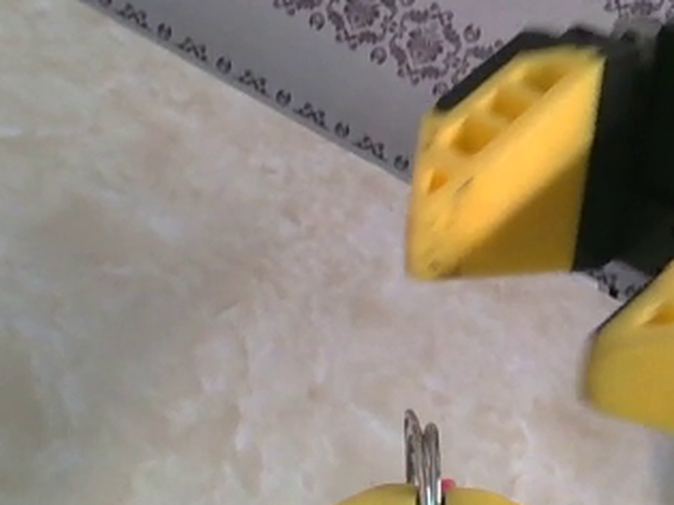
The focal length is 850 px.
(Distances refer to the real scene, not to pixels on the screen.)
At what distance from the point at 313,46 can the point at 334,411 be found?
1.241 feet

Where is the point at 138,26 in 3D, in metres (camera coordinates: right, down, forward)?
(-0.176, -0.201, 0.765)

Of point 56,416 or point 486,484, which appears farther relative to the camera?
point 486,484

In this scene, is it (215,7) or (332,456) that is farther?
(215,7)

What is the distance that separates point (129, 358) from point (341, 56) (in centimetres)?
38.2

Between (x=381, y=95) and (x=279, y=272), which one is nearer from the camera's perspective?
(x=279, y=272)

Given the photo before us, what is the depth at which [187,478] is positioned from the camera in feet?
1.259

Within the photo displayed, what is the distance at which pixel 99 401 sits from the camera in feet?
1.302

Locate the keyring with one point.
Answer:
(424, 461)

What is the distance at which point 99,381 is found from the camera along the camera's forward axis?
15.95 inches

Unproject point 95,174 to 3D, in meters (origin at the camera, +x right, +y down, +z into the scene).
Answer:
(-0.143, -0.047, 0.518)

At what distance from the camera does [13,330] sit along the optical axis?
40.8 cm

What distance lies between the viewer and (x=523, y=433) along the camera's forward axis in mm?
490

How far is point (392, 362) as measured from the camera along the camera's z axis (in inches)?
19.39

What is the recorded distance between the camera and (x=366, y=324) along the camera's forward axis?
509 mm

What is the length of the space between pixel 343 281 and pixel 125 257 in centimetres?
13.4

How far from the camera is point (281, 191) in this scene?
0.580 meters

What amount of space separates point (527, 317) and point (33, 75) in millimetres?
368
